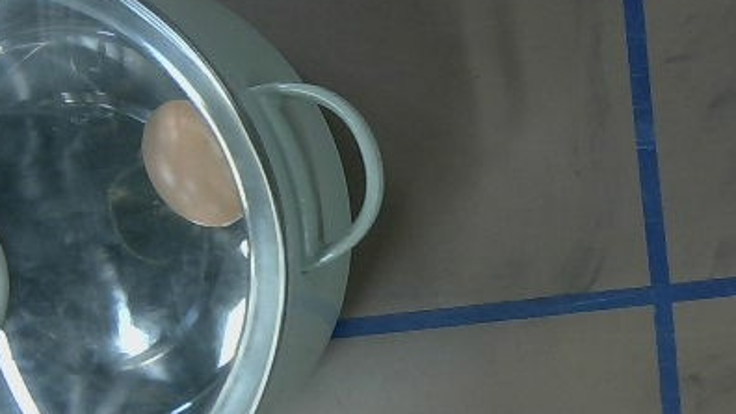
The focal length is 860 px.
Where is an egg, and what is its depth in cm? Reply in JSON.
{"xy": [188, 168], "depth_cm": 36.1}
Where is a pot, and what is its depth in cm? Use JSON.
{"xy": [125, 229], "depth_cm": 40.3}
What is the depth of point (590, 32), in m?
0.433
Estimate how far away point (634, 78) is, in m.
0.434
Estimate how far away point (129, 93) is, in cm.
38.5
